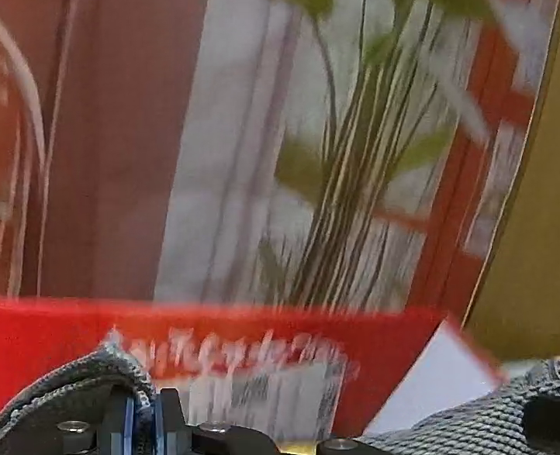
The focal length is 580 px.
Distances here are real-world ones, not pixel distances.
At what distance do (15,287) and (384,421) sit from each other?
33.8 cm

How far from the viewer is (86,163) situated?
459mm

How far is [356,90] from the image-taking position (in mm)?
518

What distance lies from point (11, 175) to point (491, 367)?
387 millimetres

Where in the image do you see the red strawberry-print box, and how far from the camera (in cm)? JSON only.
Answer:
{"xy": [229, 352], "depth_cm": 32.5}

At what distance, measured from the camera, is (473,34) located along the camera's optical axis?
0.538 meters

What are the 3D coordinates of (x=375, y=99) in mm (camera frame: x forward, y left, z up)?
(527, -92, 118)

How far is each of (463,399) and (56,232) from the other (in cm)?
35.5

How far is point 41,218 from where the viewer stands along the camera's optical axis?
463 millimetres

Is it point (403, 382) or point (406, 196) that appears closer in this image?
point (403, 382)

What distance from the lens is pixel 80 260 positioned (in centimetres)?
49.8

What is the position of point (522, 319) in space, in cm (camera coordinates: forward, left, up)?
(68.8, -31.5, -11.0)

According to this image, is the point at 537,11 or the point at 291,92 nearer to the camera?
the point at 291,92

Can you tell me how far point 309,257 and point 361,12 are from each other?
0.241 metres

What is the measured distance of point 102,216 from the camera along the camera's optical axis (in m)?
0.488

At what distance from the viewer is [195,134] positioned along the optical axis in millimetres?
484

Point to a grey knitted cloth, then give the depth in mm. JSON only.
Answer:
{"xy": [469, 449], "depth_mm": 193}

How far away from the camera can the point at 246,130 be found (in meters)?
0.500

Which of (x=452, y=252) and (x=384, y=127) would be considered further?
(x=452, y=252)
